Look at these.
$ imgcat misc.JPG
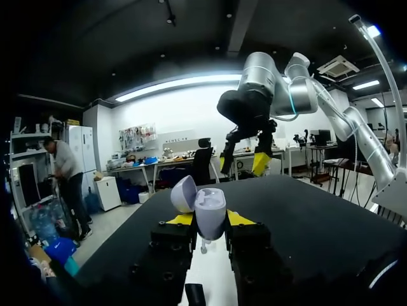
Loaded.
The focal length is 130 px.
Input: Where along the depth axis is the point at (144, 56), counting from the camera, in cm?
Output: 209
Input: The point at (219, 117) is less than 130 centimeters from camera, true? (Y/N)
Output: N
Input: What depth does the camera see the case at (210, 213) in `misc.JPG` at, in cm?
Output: 9
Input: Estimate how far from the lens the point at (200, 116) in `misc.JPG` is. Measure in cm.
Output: 302
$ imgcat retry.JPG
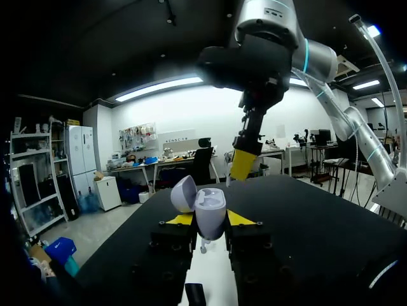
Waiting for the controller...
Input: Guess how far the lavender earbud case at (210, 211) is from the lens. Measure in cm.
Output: 9
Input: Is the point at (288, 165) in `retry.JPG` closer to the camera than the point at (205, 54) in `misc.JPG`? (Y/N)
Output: N
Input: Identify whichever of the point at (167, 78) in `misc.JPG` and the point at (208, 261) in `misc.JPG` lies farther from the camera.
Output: point at (167, 78) in `misc.JPG`
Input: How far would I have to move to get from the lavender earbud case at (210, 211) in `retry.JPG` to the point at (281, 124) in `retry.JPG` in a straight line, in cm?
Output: 338
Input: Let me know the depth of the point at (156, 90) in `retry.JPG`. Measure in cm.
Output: 274
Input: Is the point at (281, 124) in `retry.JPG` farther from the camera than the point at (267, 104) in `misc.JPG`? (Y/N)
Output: Y
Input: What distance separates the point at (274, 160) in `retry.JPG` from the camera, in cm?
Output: 264
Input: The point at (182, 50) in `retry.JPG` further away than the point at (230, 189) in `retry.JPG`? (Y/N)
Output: Y
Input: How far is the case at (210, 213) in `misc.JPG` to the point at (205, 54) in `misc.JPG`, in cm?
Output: 331
